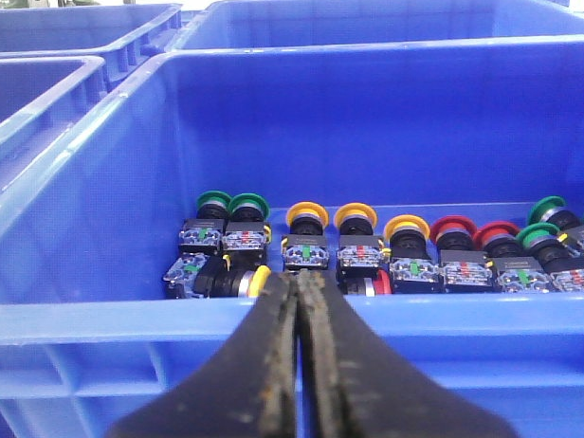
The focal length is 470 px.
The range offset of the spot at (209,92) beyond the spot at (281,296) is 30 cm.
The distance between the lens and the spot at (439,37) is 64 cm.
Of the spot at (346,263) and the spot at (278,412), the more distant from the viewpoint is the spot at (346,263).
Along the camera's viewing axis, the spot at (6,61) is 39 cm out.
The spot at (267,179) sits 44 cm from the camera.
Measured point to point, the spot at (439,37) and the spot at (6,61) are 52 cm apart.
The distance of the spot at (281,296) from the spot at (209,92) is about 33 cm.
